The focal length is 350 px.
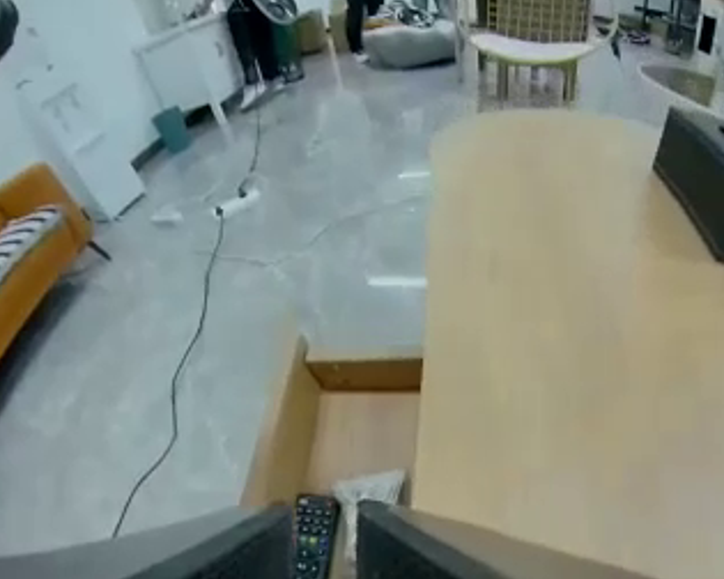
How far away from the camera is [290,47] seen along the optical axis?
2.863m

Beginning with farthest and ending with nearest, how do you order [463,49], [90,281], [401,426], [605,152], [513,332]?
[463,49]
[90,281]
[605,152]
[401,426]
[513,332]

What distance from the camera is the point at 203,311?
3.261ft

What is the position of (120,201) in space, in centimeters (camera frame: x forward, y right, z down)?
(163.4, -132.6, -52.4)

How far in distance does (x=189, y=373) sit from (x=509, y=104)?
214.3 cm

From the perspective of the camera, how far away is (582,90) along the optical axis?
196.8 centimetres

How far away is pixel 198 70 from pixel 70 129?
1.180m

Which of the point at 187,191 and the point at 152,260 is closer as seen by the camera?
the point at 152,260

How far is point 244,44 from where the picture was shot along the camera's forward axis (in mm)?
2449

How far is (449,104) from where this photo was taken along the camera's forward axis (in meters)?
1.955

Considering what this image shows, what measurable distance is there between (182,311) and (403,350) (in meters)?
0.916

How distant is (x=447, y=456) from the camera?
0.699ft

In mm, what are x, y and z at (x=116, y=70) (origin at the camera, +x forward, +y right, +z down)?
(1831, -1634, -1565)

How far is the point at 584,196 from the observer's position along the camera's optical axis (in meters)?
0.386

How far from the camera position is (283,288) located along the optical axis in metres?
1.016

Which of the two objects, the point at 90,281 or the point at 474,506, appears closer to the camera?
the point at 474,506

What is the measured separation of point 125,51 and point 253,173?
161.9cm

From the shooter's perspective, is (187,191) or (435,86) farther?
(435,86)

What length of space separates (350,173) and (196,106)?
1763 mm

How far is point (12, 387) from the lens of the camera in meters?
0.870

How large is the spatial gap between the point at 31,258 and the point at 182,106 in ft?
6.381

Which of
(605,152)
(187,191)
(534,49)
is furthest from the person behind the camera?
(187,191)

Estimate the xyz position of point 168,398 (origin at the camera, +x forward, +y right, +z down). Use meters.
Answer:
(0.784, -0.504, 0.281)
